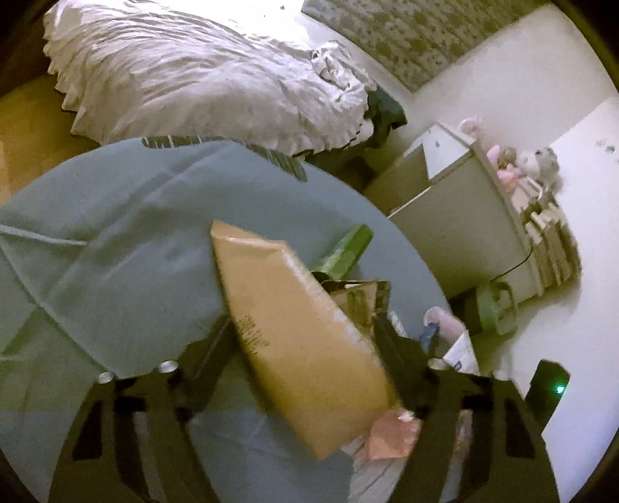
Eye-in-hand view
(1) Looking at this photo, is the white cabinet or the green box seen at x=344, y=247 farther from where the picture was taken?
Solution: The white cabinet.
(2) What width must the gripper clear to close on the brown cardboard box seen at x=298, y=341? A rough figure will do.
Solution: 2 inches.
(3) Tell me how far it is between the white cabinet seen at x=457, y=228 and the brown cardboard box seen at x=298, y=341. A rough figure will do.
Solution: 27 inches.
